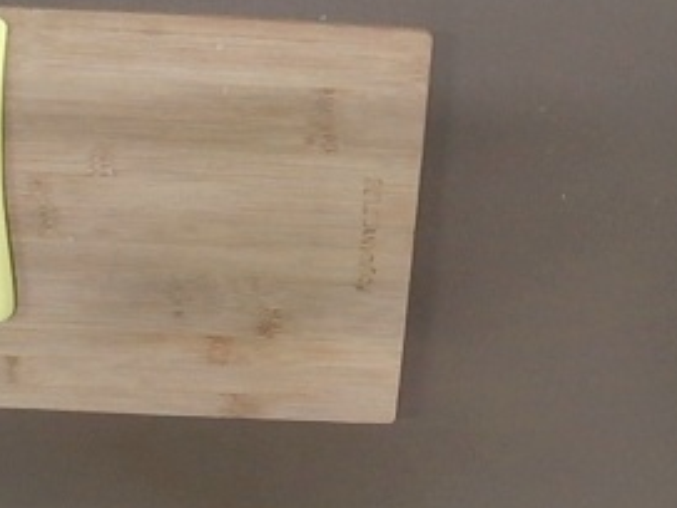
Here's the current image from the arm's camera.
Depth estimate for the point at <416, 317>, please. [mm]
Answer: 588
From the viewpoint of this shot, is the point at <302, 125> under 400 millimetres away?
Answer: nope
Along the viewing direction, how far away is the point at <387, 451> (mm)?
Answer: 615
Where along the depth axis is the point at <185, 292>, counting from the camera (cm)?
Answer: 55.8
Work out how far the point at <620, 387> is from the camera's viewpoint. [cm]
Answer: 61.4
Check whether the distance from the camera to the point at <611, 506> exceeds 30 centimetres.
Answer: yep
